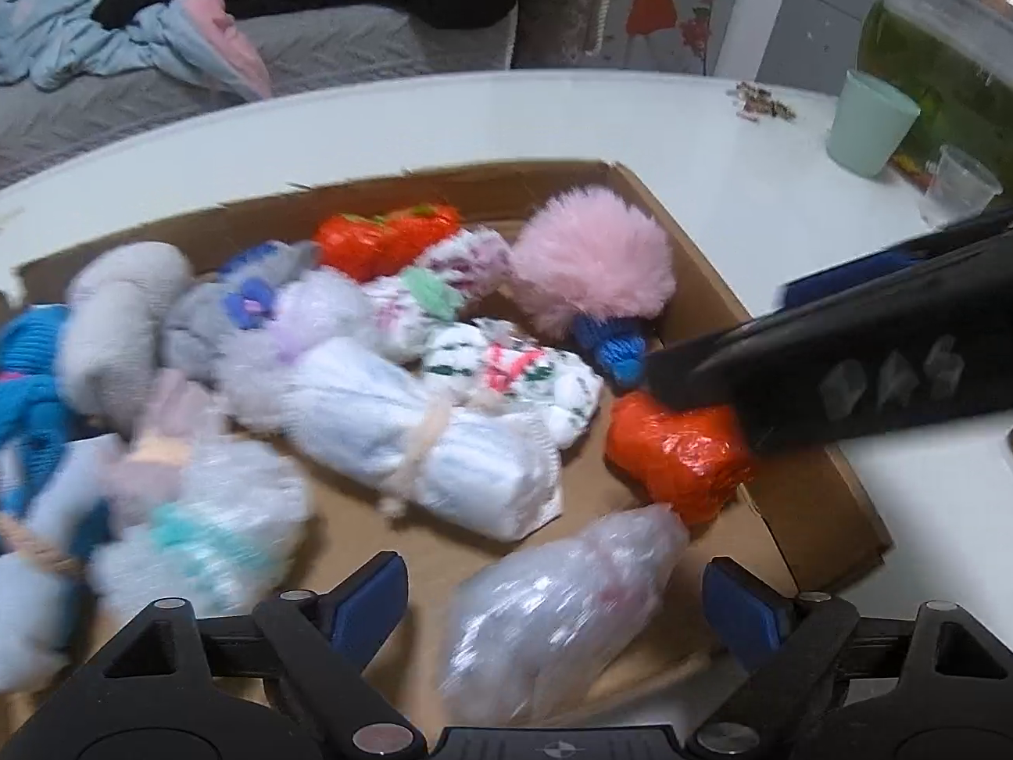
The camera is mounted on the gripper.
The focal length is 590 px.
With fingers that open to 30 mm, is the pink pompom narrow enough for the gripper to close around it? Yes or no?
no
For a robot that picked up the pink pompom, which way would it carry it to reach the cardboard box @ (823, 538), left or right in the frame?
right
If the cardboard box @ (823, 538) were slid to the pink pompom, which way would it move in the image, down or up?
up
